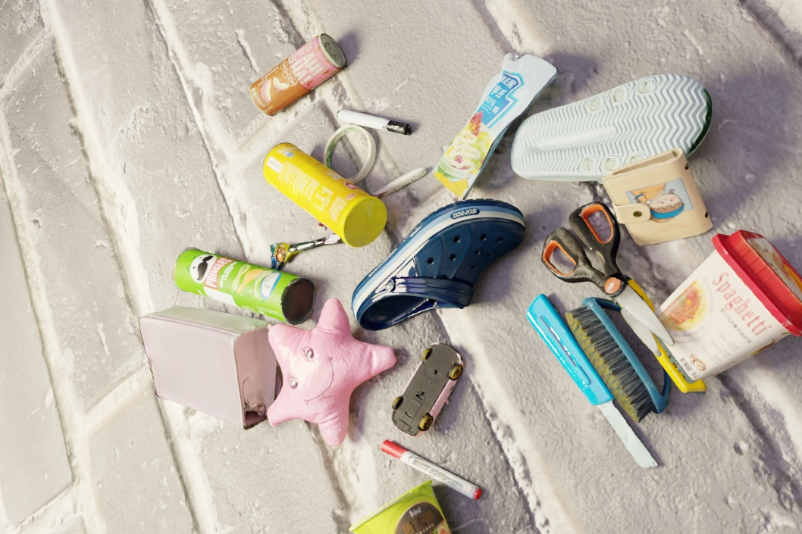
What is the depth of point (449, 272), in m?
0.792
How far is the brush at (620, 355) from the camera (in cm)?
74.2
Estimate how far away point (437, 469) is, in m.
0.848
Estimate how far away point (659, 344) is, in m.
0.715
